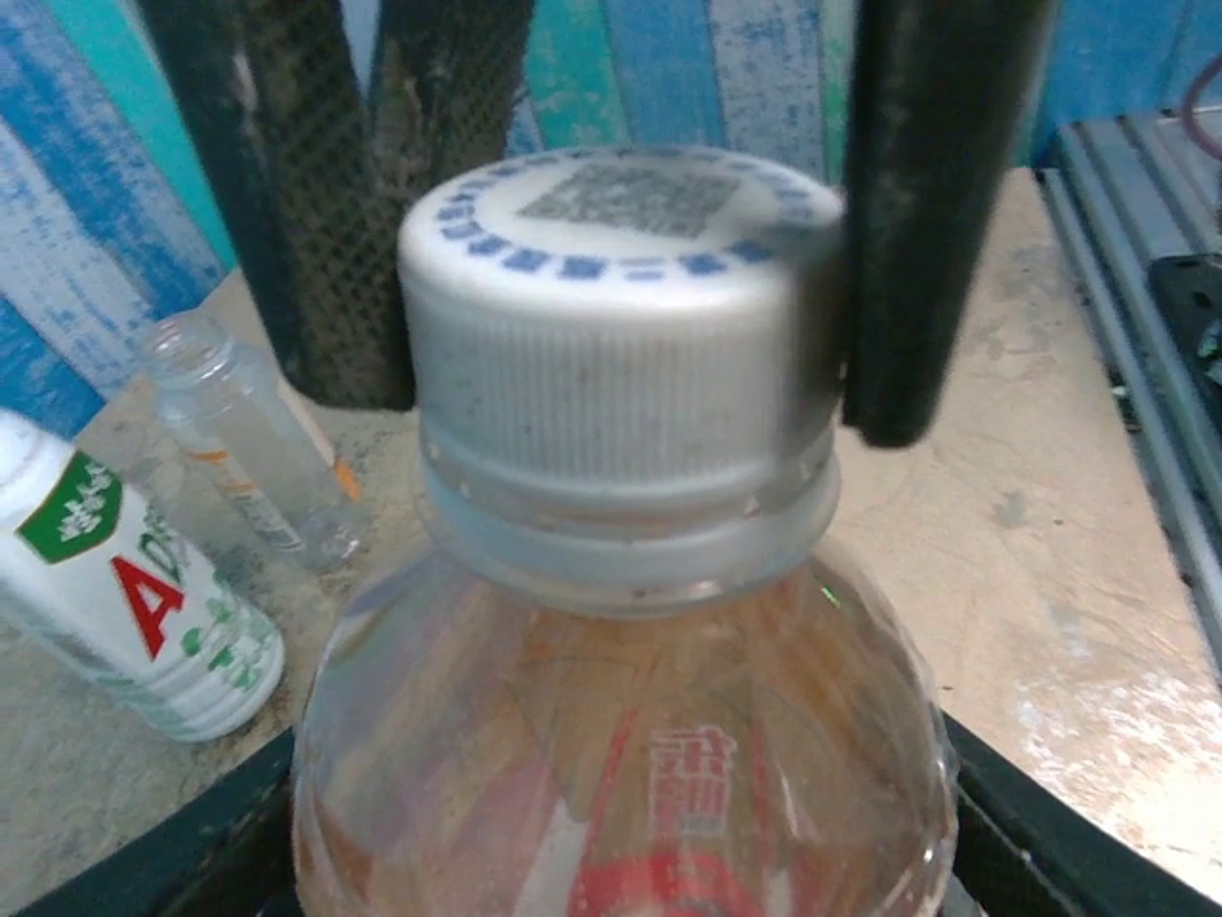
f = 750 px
Measured side to side, is the green-red label at 73,520 larger than 2 inches? Write 1 for yes and 0 for no.
0
What's the spatial distance between the green-red label at 73,520 and the white cap at 625,362? Round it.
~12 inches
